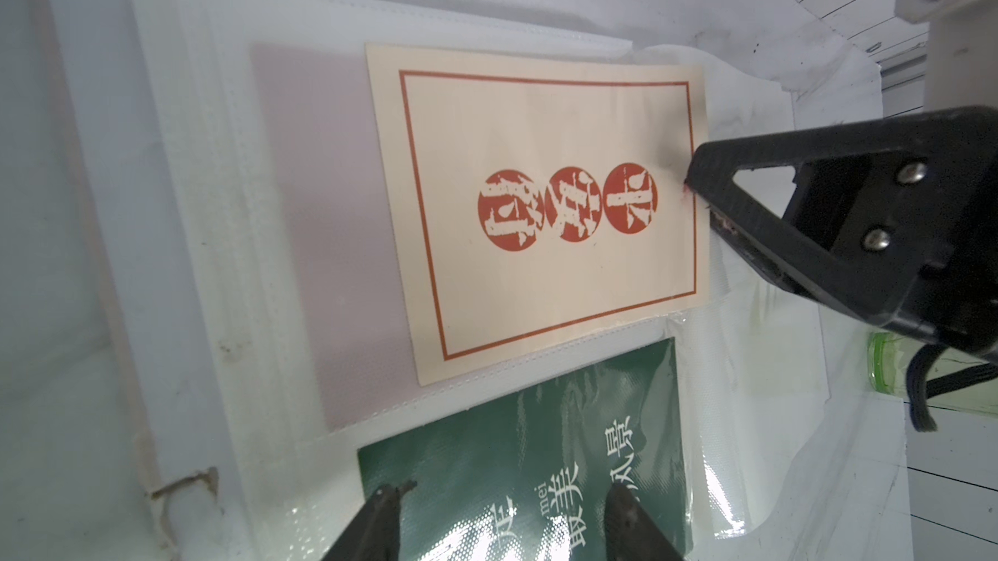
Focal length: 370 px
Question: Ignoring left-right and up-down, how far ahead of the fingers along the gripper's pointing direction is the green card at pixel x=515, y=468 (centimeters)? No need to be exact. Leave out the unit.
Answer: 3

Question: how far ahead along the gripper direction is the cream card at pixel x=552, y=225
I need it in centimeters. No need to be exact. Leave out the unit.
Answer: 8

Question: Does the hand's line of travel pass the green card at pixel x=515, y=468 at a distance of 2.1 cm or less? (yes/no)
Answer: No

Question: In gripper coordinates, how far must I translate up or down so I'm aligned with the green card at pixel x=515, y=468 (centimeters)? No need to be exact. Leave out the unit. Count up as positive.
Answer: -3

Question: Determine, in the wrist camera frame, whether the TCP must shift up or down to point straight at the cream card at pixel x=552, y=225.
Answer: up

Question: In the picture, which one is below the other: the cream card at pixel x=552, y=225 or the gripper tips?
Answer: The gripper tips

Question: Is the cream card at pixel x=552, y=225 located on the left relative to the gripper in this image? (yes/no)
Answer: No

